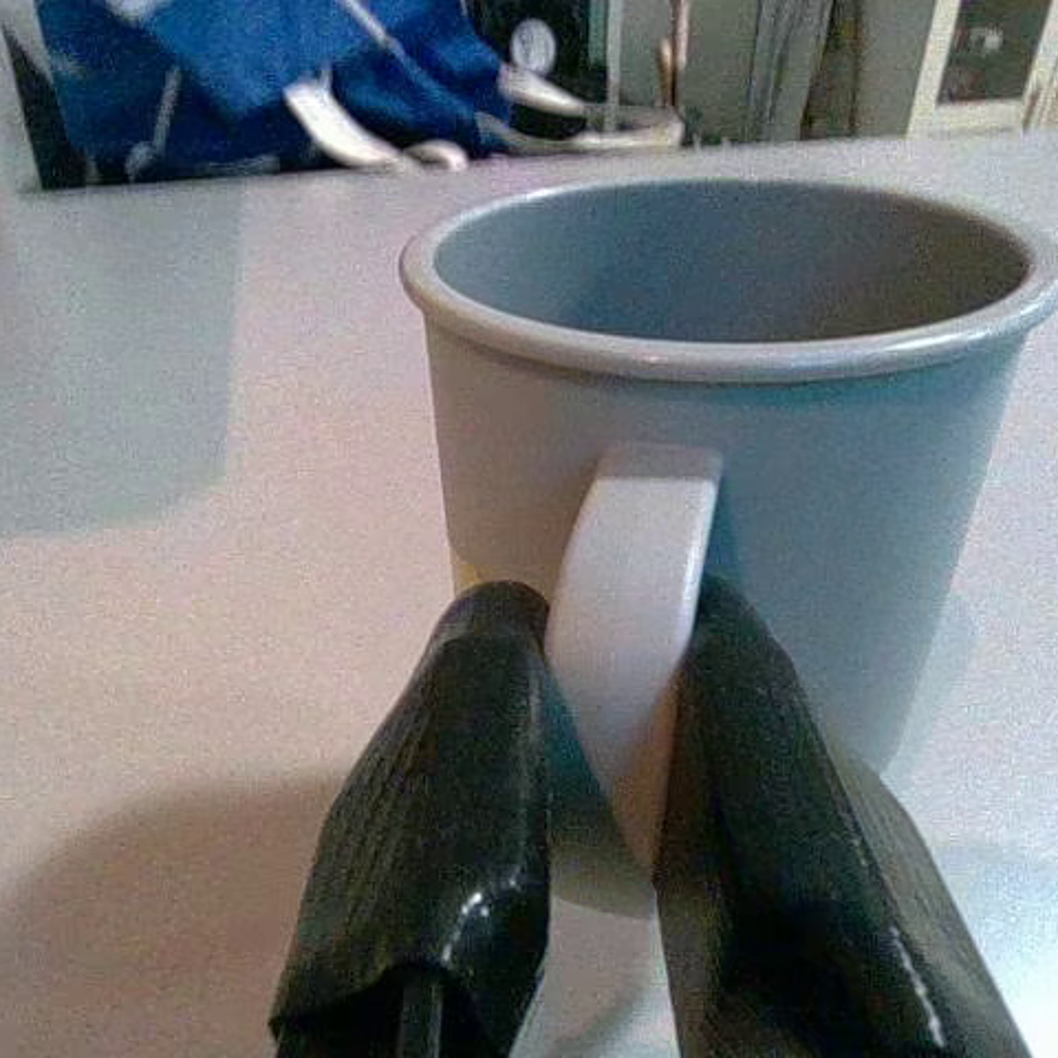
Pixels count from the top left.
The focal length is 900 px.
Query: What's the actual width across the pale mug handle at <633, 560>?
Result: Roughly 1.2 centimeters
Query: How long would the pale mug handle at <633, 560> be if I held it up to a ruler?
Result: Roughly 3.3 centimeters
